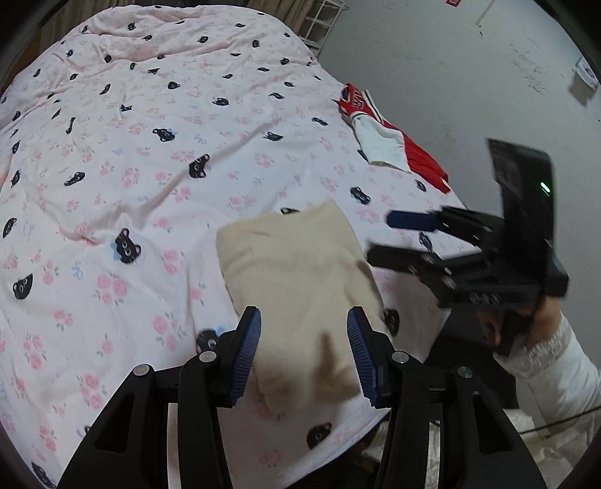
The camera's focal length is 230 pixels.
Would you say the bed located at (150, 150) or the garment located at (297, 286) is farther from the camera?
=> The bed.
Which is further off, the surface at (389, 312) or the surface at (225, 380)?
=> The surface at (389, 312).
Work out how far the surface at (321, 285) is from the camera's viewpoint.
=> About 182 mm.
Pick the nearer of the surface at (237, 183) and the surface at (337, 300).
=> The surface at (337, 300).
How far is the surface at (313, 418) from where the picture was taken?
=> About 152 mm.
How far is the garment located at (297, 286) located from the bed located at (150, 150)?
=> About 241 mm.
